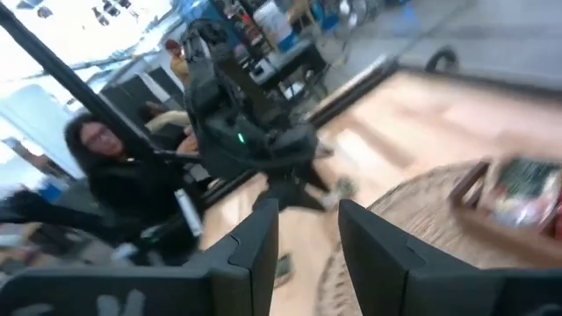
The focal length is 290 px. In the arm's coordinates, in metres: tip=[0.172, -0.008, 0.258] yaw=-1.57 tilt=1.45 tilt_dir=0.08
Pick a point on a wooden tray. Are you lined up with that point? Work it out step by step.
Wooden tray: pixel (528, 241)
Going straight down, the gripper lands: below the image
Error right in the image ≈ 0.122 m
Error up in the image ≈ 0.108 m
Image right, in the arm's axes = (cos(yaw), sin(yaw)) = (cos(-1.57), sin(-1.57)) = (0.001, -1.000)
Image up, in the arm's axes = (-sin(yaw), cos(yaw)) = (1.000, 0.001)
Move = error right * image right + error up * image up = 0.122 * (0.001, -1.000) + 0.108 * (1.000, 0.001) = (0.108, -0.122) m
Target = tip + move = (0.172, -0.008) + (0.108, -0.122) = (0.280, -0.130) m
Distance to move = sqrt(0.108^2 + (-0.122)^2) = 0.163 m
Lined up (within 0.02 m)? 0.163 >= 0.02, so no
